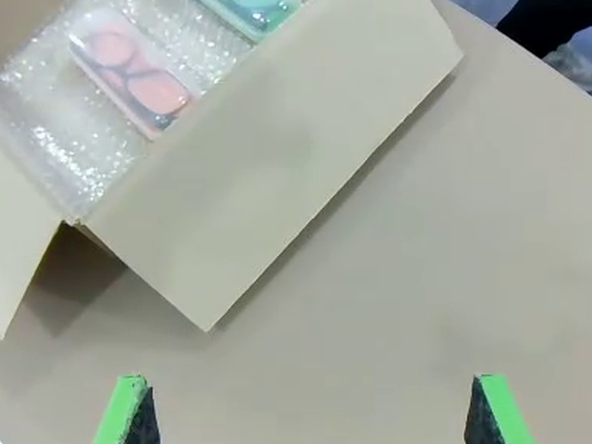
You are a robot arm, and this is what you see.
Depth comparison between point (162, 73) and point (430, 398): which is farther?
point (162, 73)
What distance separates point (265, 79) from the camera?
around 40.5 cm
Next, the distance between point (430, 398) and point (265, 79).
around 27.8 cm
